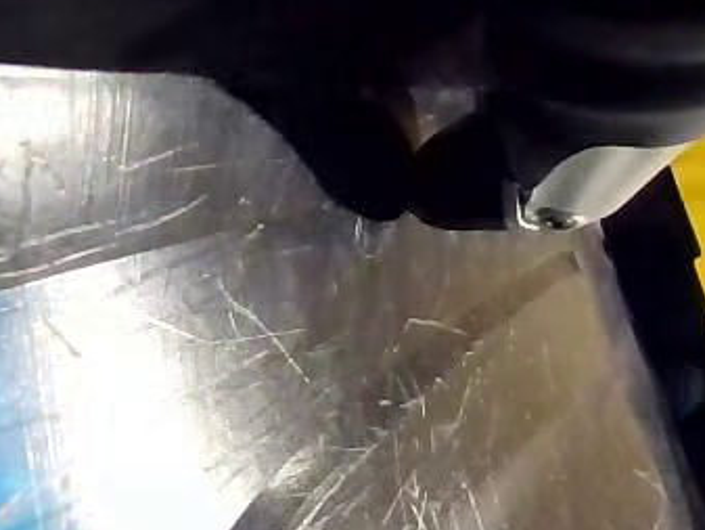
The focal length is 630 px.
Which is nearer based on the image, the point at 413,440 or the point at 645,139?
the point at 645,139

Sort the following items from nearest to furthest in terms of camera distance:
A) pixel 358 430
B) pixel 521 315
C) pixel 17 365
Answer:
pixel 17 365
pixel 358 430
pixel 521 315

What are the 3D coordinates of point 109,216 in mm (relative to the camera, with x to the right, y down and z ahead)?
(-30, -6, 74)

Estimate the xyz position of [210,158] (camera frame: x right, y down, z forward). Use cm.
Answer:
(-1.9, -1.4, 8.4)

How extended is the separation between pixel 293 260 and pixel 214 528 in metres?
0.04

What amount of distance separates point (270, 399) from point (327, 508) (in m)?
0.02

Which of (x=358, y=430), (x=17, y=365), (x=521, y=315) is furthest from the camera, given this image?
(x=521, y=315)

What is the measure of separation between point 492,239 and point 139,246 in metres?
0.08

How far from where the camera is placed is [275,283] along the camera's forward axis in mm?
90

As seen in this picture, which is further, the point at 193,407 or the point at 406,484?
the point at 406,484

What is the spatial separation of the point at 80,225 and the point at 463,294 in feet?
0.25

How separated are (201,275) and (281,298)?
0.01 metres

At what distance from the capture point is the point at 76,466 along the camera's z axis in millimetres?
72

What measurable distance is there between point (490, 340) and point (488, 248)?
0.02m

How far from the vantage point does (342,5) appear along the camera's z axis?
84 mm

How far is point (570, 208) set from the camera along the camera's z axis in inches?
3.54

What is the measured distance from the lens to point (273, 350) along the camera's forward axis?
87mm

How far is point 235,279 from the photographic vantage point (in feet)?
0.28

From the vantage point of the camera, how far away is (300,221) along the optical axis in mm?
96

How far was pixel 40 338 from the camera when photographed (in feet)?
0.23

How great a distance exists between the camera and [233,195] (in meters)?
0.09

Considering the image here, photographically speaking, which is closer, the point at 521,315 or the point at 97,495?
the point at 97,495

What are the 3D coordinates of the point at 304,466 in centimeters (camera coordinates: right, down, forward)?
(-0.7, 2.8, 8.8)
